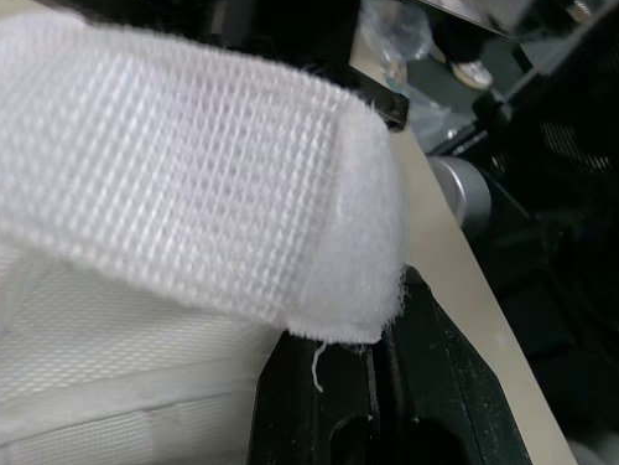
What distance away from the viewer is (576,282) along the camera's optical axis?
1.128ft

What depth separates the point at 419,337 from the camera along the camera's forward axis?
6.5 centimetres

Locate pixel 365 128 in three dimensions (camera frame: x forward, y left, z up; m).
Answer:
(0.061, -0.007, 0.013)

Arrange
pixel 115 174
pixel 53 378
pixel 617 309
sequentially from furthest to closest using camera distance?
pixel 617 309 → pixel 53 378 → pixel 115 174

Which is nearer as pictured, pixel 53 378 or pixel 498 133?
pixel 53 378

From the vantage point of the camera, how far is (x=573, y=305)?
343 millimetres

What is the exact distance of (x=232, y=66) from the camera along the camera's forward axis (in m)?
0.06

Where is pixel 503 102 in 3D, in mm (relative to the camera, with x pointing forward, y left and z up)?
(579, -233, 157)

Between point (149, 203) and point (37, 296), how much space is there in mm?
68

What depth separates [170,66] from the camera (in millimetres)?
60

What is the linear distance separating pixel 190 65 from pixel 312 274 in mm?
30

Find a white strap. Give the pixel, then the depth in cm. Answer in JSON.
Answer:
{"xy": [162, 171], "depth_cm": 5.6}

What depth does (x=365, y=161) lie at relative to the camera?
0.201 ft

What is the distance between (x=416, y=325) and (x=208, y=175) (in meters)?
0.03

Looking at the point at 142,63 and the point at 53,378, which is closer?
the point at 142,63

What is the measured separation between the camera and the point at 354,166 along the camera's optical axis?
0.06 metres

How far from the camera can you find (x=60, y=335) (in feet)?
0.34
